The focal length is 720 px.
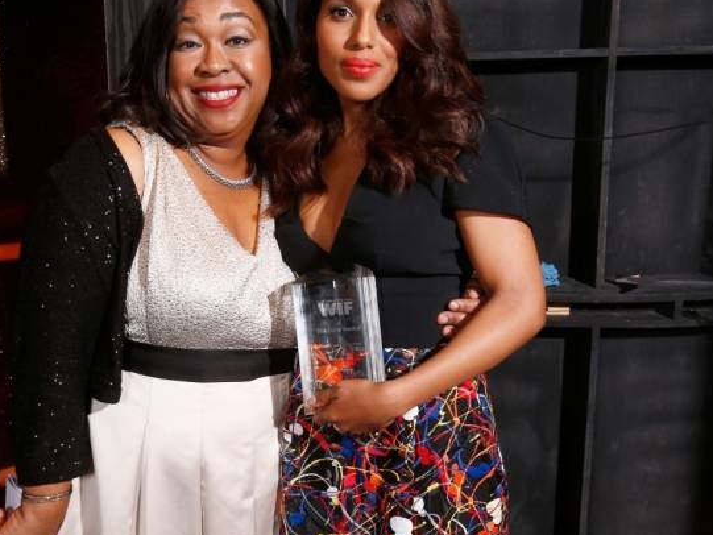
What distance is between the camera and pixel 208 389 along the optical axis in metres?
1.37

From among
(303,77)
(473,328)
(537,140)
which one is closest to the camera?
(473,328)

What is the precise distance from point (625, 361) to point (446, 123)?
4.46ft

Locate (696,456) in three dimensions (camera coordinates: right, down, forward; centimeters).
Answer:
(107, 59, 236)

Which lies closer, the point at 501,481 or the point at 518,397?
the point at 501,481

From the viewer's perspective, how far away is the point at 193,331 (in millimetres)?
1337

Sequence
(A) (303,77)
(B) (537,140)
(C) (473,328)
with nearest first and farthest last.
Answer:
1. (C) (473,328)
2. (A) (303,77)
3. (B) (537,140)

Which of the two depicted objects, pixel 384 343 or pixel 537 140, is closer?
pixel 384 343

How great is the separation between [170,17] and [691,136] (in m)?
1.56

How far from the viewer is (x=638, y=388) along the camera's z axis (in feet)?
7.69

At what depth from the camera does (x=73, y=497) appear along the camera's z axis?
1.37m

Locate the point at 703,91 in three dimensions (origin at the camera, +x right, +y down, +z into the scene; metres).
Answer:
(0.99, -0.51, 2.15)

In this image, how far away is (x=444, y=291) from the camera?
1.36 meters

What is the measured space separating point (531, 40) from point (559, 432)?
48.4 inches

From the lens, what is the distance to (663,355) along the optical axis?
233 centimetres

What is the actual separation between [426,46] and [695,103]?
122 cm

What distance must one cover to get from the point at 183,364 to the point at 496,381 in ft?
4.17

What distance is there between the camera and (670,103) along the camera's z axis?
216 centimetres

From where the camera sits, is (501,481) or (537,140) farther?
(537,140)

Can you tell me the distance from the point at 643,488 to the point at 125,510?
5.62 feet

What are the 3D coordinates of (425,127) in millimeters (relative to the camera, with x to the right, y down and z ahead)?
(121, -249, 1291)

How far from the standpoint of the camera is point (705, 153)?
219cm

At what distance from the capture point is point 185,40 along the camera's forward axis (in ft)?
4.50
